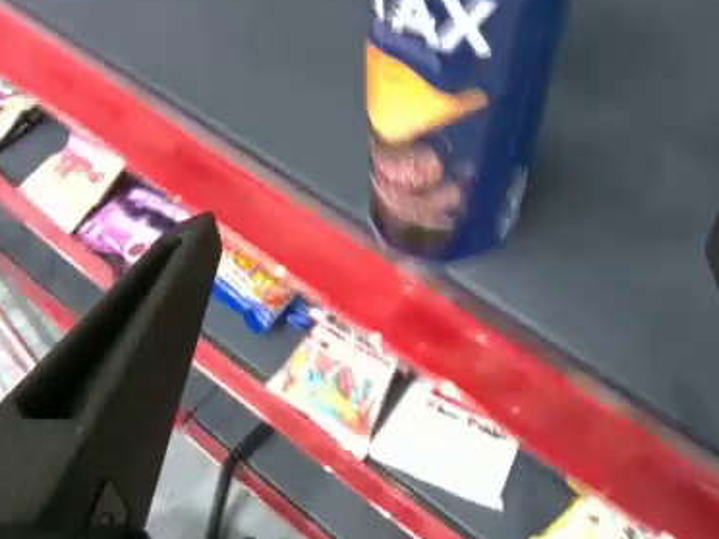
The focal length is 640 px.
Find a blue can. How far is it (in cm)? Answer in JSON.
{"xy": [462, 84], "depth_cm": 16.8}
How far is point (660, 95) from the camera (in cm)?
34.1
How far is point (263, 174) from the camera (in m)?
0.303
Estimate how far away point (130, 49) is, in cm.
34.3
